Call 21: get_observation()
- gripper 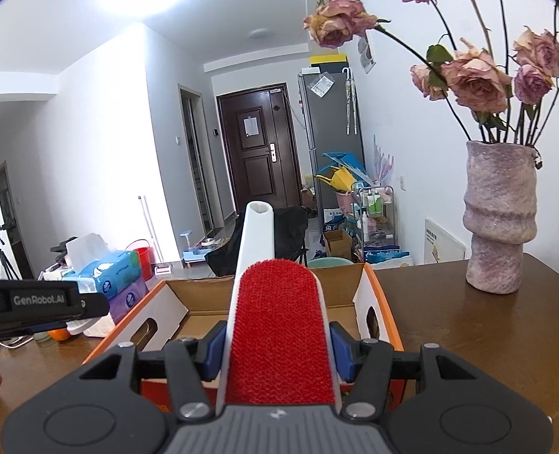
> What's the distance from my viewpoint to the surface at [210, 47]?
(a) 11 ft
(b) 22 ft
(a)
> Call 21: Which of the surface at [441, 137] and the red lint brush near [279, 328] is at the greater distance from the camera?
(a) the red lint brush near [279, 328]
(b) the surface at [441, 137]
(b)
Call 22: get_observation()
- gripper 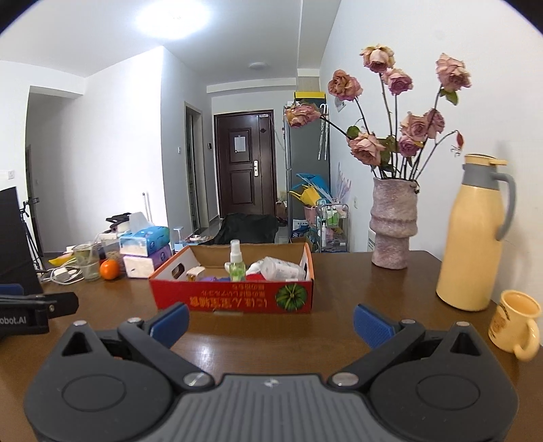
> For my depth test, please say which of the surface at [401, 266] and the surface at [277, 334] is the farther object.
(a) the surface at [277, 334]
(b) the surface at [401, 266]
(b)
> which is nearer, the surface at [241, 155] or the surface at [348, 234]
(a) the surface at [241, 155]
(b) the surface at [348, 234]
(b)
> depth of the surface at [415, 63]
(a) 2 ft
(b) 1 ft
(a)
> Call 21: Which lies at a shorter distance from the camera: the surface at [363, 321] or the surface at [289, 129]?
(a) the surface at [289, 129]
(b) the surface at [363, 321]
(b)
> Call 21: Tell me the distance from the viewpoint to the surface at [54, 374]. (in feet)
1 ft
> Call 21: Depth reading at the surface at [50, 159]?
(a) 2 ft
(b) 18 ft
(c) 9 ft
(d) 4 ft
(c)
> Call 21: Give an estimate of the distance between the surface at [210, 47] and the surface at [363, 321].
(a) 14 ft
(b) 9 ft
(a)
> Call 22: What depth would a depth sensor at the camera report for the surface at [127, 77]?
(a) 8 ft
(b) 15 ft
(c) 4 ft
(a)
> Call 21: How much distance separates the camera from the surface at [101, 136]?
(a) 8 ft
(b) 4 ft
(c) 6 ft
(a)
